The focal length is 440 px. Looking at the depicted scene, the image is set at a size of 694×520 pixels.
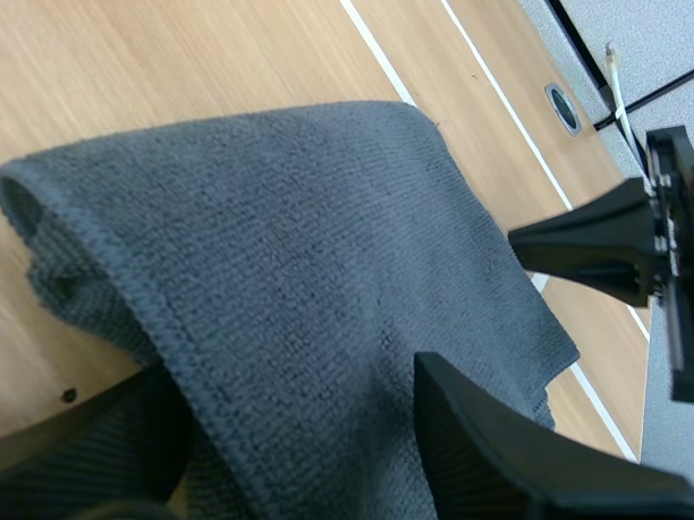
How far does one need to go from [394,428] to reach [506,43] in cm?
44.2

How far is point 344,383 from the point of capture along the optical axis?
0.339ft

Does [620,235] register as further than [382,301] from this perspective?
Yes

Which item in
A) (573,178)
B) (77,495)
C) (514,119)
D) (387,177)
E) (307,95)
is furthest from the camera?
(573,178)

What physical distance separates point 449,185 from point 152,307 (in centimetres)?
14.6

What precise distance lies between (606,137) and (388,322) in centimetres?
61.5

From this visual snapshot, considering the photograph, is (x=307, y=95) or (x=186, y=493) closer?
(x=186, y=493)

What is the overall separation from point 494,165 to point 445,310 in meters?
0.192

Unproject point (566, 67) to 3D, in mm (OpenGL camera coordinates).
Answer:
(298, 262, -591)

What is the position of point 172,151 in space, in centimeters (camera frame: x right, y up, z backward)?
(-3.9, 2.5, -10.0)

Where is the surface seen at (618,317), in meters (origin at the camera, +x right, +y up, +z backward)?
(0.232, -0.049, -0.370)

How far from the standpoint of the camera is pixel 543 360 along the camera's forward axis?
0.190 m

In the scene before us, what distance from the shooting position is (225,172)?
10.5 centimetres

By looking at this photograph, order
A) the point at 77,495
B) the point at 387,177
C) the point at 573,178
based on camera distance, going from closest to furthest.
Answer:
the point at 77,495 → the point at 387,177 → the point at 573,178

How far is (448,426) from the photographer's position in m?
0.082

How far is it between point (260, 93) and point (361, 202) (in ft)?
0.254

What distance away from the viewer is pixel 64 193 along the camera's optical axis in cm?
7.9

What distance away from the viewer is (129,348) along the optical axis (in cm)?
10.6

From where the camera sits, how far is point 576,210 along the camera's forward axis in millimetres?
240

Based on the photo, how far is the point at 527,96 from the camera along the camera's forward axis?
0.421 meters

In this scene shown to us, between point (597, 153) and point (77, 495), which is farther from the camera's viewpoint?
point (597, 153)

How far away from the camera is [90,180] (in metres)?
0.084

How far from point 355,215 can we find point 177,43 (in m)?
0.097
